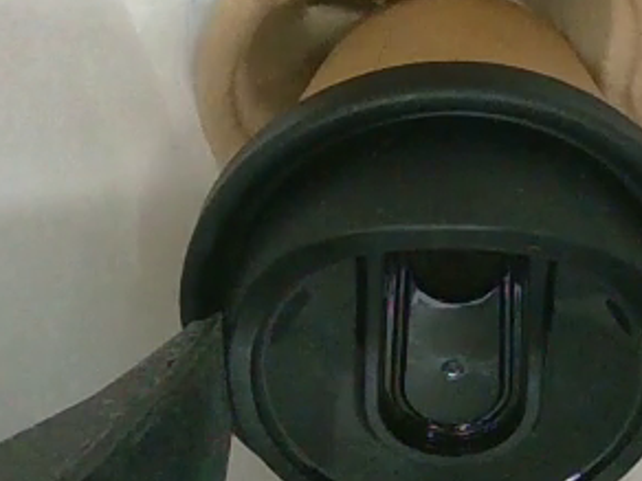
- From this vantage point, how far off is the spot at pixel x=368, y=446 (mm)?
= 154
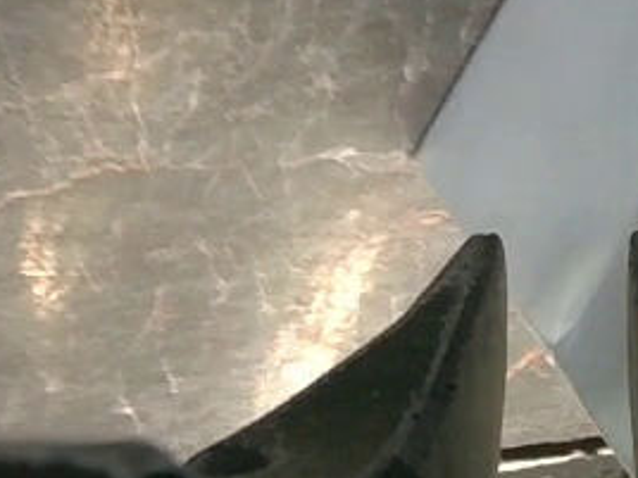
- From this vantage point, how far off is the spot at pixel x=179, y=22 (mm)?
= 174
